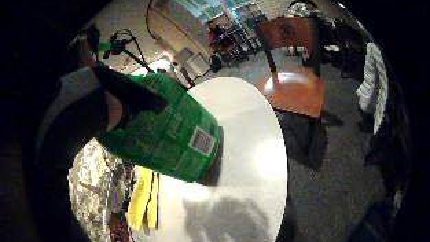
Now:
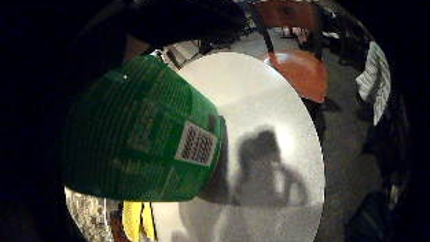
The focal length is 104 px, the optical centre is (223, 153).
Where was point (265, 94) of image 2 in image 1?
[252, 110]
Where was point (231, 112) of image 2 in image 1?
[227, 123]
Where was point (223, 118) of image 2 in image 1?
[222, 128]
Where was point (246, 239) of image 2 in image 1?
[243, 214]
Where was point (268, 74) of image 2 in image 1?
[254, 95]
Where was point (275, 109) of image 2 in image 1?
[258, 120]
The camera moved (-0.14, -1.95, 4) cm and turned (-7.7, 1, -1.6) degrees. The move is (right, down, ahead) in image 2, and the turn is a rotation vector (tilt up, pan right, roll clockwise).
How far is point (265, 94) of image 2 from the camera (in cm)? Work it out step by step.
Same point in image 1: (252, 110)
Lens distortion: too large to triangulate
Depth by eye ≈ 9.1 cm
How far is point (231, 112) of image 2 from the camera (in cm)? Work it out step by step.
Same point in image 1: (227, 123)
Lens distortion: small
With the camera's turn undone = (227, 123) rotated by (7.7, -1, 1.6) degrees = (226, 107)
Parallax in x = 226 − 231 = -5 px, too small to triangulate
Depth by eye ≈ 11.1 cm
